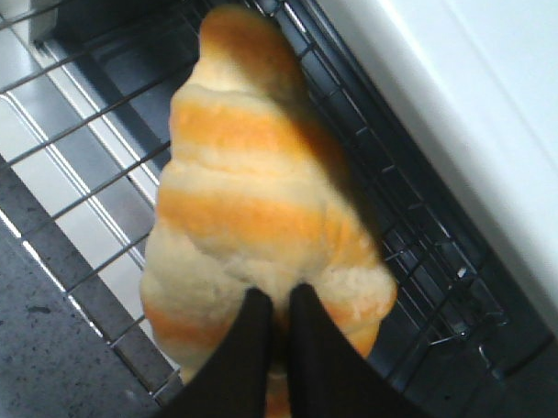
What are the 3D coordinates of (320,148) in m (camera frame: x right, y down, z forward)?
(0.013, -0.018, 0.136)

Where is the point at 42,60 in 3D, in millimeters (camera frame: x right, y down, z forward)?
(-108, -68, 208)

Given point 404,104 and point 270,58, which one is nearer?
point 404,104

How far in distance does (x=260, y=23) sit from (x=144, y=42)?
119 mm

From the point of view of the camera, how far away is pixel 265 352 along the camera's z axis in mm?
86

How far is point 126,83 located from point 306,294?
6.57 inches

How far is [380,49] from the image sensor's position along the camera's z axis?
0.087m

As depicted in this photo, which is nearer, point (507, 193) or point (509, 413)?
point (507, 193)

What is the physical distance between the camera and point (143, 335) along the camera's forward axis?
23.7cm

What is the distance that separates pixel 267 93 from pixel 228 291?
0.196 feet

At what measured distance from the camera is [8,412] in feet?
0.663

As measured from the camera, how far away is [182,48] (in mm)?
249

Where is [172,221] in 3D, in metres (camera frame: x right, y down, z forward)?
(-0.031, 0.004, 0.131)

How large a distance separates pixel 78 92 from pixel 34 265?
0.284 ft

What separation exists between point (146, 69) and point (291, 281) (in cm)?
16.4

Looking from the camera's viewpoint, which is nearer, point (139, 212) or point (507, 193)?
point (507, 193)

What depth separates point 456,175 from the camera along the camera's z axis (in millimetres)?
94

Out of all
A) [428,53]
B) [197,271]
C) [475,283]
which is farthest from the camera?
[475,283]

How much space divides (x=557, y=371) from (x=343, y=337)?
0.150 m

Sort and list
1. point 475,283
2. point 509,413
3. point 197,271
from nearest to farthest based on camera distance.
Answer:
point 197,271 → point 509,413 → point 475,283

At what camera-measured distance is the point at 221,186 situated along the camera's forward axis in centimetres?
12.6

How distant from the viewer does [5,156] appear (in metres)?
0.194

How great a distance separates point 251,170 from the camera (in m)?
0.126
